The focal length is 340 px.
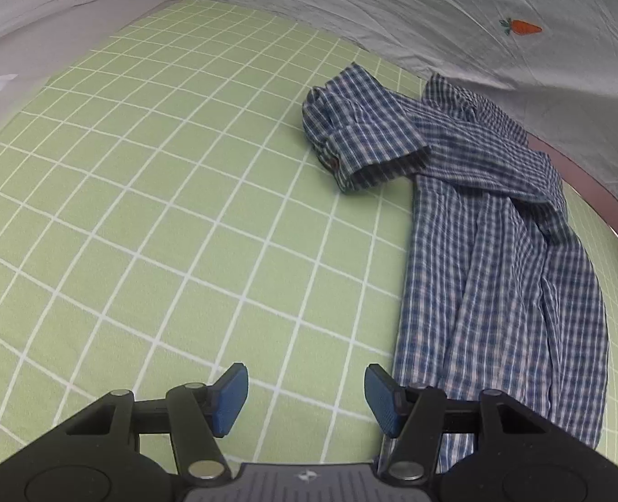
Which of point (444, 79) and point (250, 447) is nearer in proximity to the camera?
point (250, 447)

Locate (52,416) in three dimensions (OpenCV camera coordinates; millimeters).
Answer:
(-143, 86, 130)

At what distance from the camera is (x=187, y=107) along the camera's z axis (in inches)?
11.42

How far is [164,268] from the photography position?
201 millimetres

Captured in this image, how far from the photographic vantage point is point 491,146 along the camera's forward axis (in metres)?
0.39

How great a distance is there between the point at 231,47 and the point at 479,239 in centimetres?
37.6

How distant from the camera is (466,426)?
0.259 ft

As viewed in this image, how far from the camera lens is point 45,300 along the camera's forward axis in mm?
162

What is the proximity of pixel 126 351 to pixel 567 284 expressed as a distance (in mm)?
398

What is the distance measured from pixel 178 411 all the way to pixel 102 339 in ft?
0.41

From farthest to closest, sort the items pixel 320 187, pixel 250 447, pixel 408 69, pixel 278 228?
pixel 408 69 > pixel 320 187 > pixel 278 228 > pixel 250 447

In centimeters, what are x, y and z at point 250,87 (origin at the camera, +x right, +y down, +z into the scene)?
(-6.2, -18.0, 33.6)

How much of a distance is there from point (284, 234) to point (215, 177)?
0.236 ft

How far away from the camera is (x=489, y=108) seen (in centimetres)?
49.1

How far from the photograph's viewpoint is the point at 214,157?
26.4 centimetres

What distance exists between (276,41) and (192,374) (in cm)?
45.6

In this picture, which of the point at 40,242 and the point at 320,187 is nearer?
the point at 40,242

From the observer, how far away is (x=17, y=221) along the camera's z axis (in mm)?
179

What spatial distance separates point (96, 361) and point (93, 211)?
108mm

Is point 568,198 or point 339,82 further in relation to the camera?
point 568,198

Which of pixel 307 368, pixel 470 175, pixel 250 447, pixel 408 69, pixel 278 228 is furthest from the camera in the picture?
pixel 408 69

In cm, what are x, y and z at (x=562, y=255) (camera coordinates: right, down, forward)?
(27.4, -0.4, 29.2)

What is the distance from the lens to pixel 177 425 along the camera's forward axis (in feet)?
0.23
